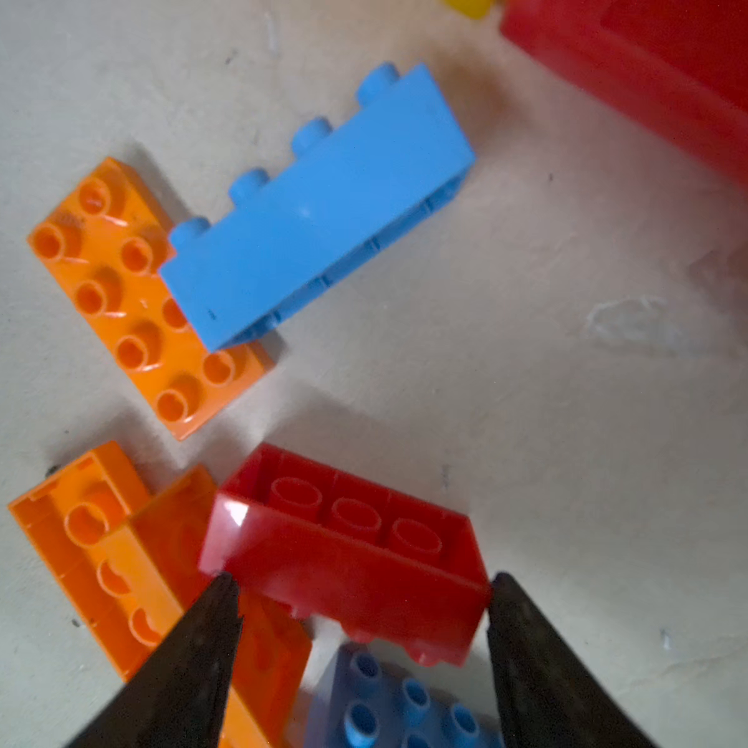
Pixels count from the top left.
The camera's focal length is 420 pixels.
In relation to the orange brick at (102, 245), is the red lego at (318, 538) right or left in the image?
Right

The orange brick at (102, 245) stays where it is. Does the red lego at (318, 538) need to move up or down in the image to get there?
Up

The blue brick at (372, 175) stays put; if you carried the orange brick at (102, 245) there, would you move it right or left across the image?
Right

